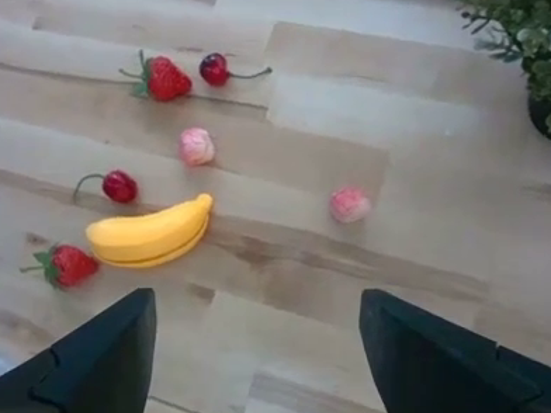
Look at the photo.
1. If you pan a magnifier upward starting at the photo's bottom edge, which of the yellow banana or the loose berries does it pass over first?
the yellow banana
2. In a y-up frame laid over the photo, is the y component of the offset vector from the yellow banana toward the loose berries negative or positive?
positive
3. To extend this photo's scene beyond the gripper, continuing away from the loose berries, should I add canvas on the right or left edge?
right
4. Which direction, left or right, in the camera's frame, would you tell someone to slide the gripper so it sits level with the loose berries side to side?
left
